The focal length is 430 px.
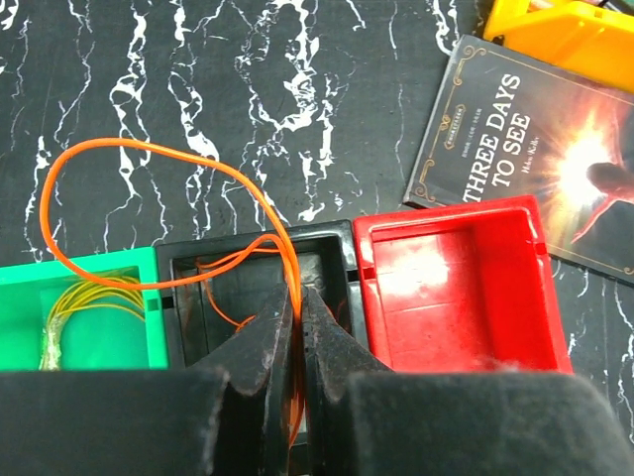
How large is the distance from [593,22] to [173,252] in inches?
12.70

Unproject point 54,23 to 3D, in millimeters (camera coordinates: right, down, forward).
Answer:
(-219, -179, 348)

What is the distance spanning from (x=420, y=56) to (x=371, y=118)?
0.071 meters

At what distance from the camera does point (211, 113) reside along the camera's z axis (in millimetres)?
348

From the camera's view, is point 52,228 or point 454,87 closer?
point 52,228

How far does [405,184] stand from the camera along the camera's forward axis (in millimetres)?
353

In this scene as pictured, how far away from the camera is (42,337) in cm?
30.2

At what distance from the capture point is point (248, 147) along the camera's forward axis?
0.347m

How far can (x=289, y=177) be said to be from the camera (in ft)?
1.136

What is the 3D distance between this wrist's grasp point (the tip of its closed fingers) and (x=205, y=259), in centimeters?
12.9

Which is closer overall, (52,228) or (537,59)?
(52,228)

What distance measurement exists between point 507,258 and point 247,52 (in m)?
0.262

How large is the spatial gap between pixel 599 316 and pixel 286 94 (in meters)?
0.314

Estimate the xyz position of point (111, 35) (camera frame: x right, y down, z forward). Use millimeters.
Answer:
(-172, -169, 350)

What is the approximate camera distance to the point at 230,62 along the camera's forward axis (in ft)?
1.165

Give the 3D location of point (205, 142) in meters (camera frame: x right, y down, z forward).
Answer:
(-0.091, -0.077, 0.345)

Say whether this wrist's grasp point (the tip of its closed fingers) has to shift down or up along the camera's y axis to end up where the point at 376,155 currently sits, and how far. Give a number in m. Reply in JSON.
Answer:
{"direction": "up", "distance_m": 0.087}

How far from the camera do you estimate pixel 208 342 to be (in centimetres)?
32.2

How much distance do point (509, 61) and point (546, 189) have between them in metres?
0.108

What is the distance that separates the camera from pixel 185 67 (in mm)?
352

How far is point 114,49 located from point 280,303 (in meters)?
0.329

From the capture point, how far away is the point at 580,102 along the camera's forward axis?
355mm

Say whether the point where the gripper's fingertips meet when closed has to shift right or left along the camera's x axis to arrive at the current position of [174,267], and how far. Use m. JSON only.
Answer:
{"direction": "left", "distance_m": 0.078}

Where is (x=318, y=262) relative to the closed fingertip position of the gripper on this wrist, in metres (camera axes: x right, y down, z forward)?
(0.008, 0.000, 0.187)
